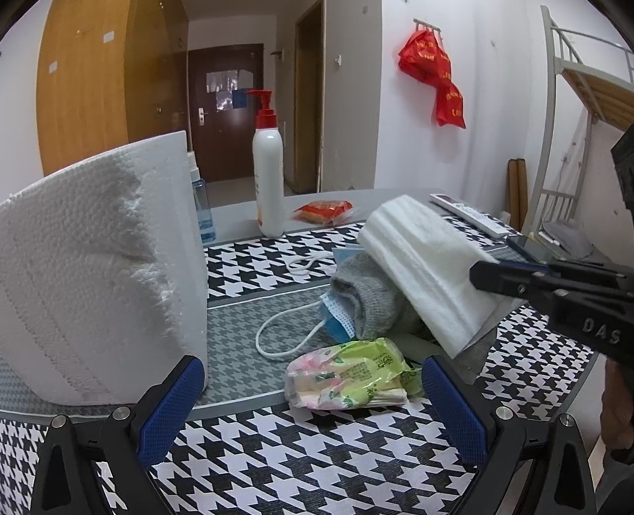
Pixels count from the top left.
Input: Which of pixel (149, 292) and the grey sock seen at (368, 295) is at the greater distance from the camera?
Output: The grey sock seen at (368, 295)
Input: Estimate the camera's range to pixel (143, 130).
Output: 116.7 cm
Input: How far does the white foam block seen at (87, 264) sit from pixel (107, 145)?
Output: 136.1 cm
Input: Where along the depth axis is the blue face mask seen at (333, 320), counting from the camera?
Output: 19.2 cm
